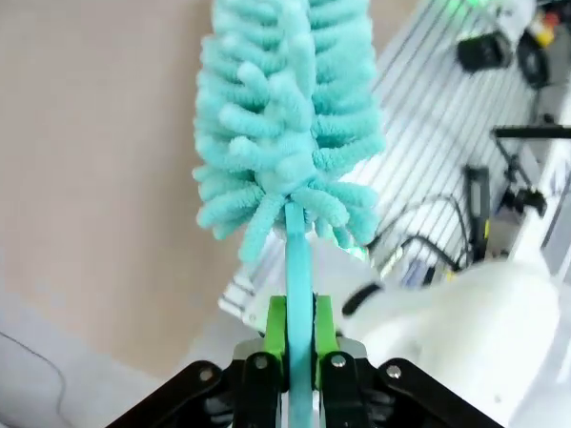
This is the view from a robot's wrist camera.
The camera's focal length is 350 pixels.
What distance is there between point [193, 156] and point [480, 241] in cm? Return JSON.
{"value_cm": 64.1}

Point [477, 172] or point [173, 313]: which one is farther away from the camera? Return JSON.
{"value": "point [477, 172]"}

Quick one: point [193, 156] or point [480, 241], which is farther out from the camera? Return JSON.
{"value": "point [480, 241]"}

If I drew a straight line from point [173, 313] to point [515, 190], how long would it be in cm? Return JSON.
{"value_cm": 78.3}

Quick check: how far is point [477, 172] from point [570, 161] in cm? Return JSON.
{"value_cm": 34.6}

Point [90, 89] closer than point [570, 161]? Return JSON.
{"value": true}

Could you estimate how far point [515, 190] is from the camera in cm? Return JSON.
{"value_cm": 71.0}

